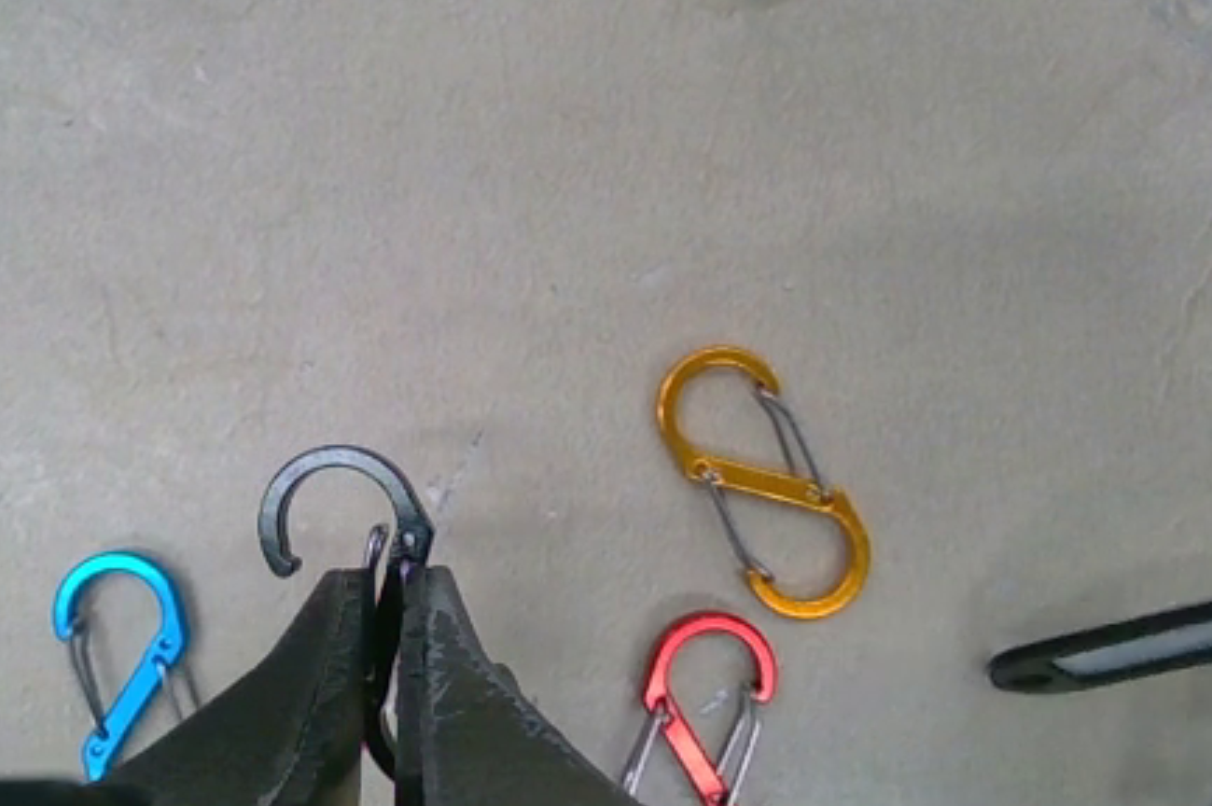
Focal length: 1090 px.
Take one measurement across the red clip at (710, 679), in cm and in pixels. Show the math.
Real size: about 2.8 cm
Opposite edges: (686, 773), (728, 616)
Size in the image = sqrt((728 - 686)^2 + (773 - 616)^2) = 163 px
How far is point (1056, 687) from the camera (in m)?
0.186
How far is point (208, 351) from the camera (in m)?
0.196
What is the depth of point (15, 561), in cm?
19.6
